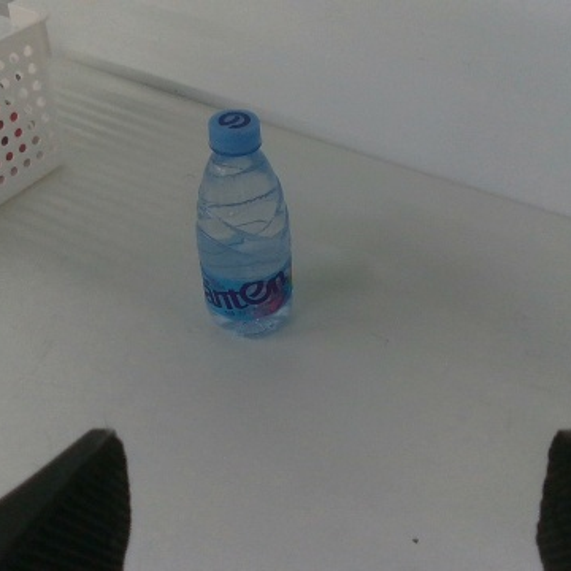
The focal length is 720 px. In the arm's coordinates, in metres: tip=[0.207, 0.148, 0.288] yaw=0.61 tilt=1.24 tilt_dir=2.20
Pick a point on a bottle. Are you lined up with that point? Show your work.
Bottle: at (245, 254)
Spot straight below the gripper: below the image
Error right in the image ≈ -0.051 m
Error up in the image ≈ 0.304 m
Image right, in the arm's axes = (cos(yaw), sin(yaw)) = (cos(0.61), sin(0.61)) = (0.820, 0.573)
Image up, in the arm's axes = (-sin(yaw), cos(yaw)) = (-0.573, 0.820)
Move = error right × image right + error up × image up = -0.051 × (0.820, 0.573) + 0.304 × (-0.573, 0.820) = (-0.216, 0.220) m
Target = tip + move = (0.207, 0.148) + (-0.216, 0.220) = (-0.009, 0.368) m
Distance to move = √((-0.216)² + 0.220²) = 0.308 m
Lined up (within 0.02 m)? 0.308 ≥ 0.02, so no
